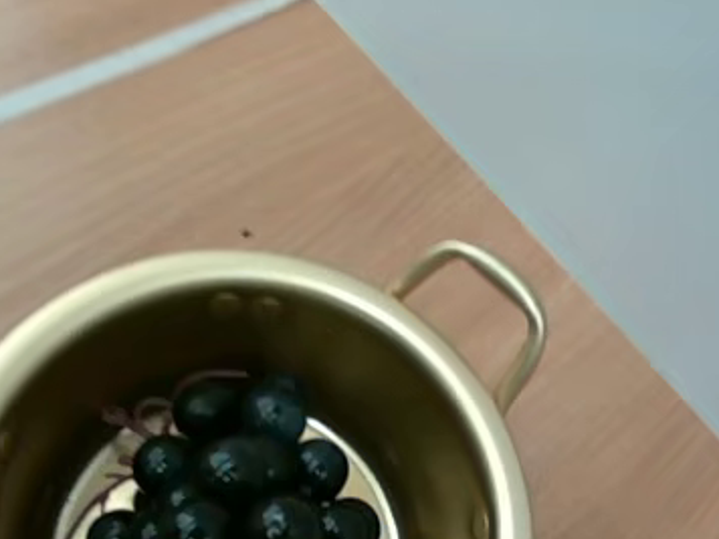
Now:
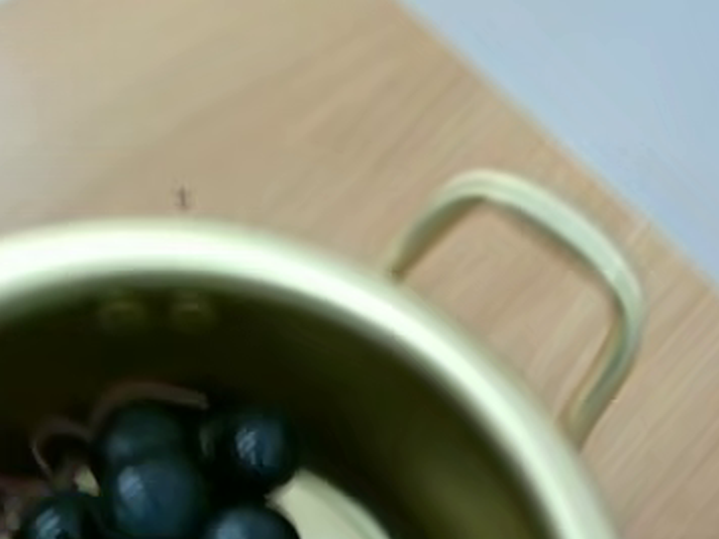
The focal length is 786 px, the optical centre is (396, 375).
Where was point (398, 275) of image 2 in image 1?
[400, 298]
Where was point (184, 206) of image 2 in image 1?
[247, 241]
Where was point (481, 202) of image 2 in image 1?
[458, 255]
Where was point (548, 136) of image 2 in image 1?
[509, 210]
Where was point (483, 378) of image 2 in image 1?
[446, 363]
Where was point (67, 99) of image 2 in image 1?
[166, 155]
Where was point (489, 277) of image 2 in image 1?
[458, 308]
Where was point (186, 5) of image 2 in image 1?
[254, 92]
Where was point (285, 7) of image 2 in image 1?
[325, 99]
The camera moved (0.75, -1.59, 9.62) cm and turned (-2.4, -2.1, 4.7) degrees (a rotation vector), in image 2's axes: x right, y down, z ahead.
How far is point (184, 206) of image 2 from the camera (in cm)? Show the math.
Same point in image 1: (247, 241)
Lens distortion: small
With the camera's turn undone = (247, 241) rotated by (2.4, 2.1, -4.7) degrees = (264, 219)
Shift in x = 264 - 184 = 80 px
Pixels from centre = 264 - 396 = -132 px
Depth = (focal length × move right - pixels from centre × move ahead) / shift = (786 × 0.75 - (-132) × 9.62) / 80 = (589.5 - (-1269.84)) / 80 = 1859.34 / 80 = 23.2 cm
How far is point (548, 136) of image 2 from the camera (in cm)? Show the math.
Same point in image 1: (509, 210)
Lens distortion: small
With the camera's turn undone = (509, 210) rotated by (2.4, 2.1, -4.7) degrees = (524, 164)
Shift in y = 164 - 136 = 28 px
Pixels from centre = 164 - 375 = -211 px
Depth = (focal length × move down - pixels from centre × move ahead) / shift = (786 × (-1.59) - (-211) × 9.62) / 28 = (-1249.74 - (-2029.82)) / 28 = 780.08 / 28 = 27.9 cm
